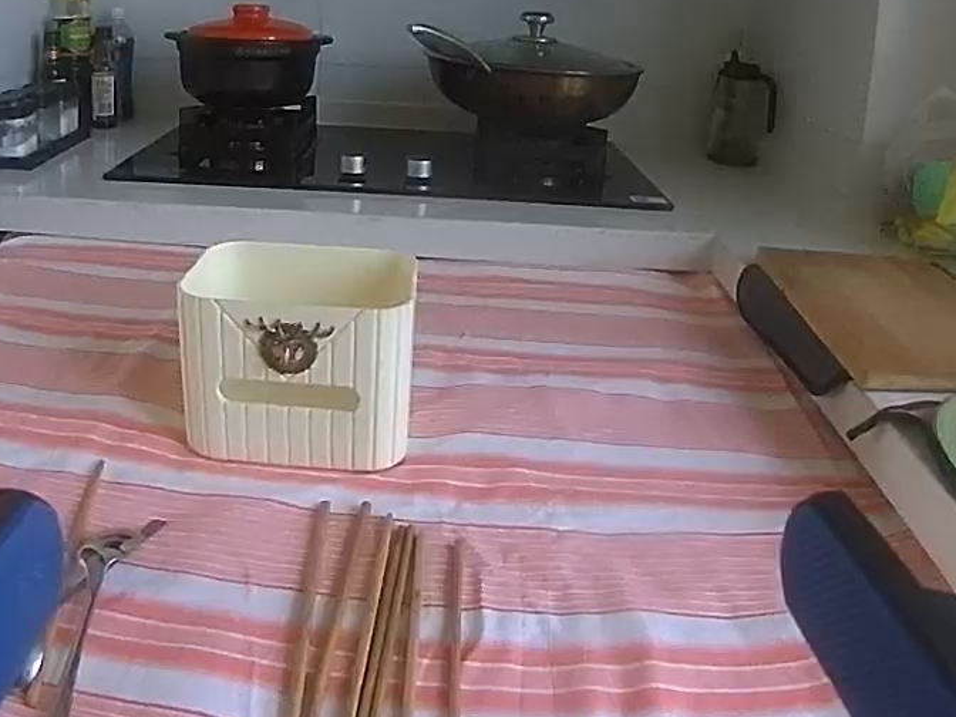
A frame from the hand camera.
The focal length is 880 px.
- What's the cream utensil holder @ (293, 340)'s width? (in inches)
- 6.3 in.
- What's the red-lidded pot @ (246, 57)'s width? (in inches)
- 8.1 in.
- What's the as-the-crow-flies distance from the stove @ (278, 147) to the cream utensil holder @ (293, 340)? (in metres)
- 0.721 m.
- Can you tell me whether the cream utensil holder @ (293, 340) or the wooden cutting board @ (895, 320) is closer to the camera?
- The cream utensil holder.
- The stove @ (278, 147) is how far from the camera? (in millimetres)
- 1261 mm.
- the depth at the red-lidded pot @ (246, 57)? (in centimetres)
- 122.2 cm.
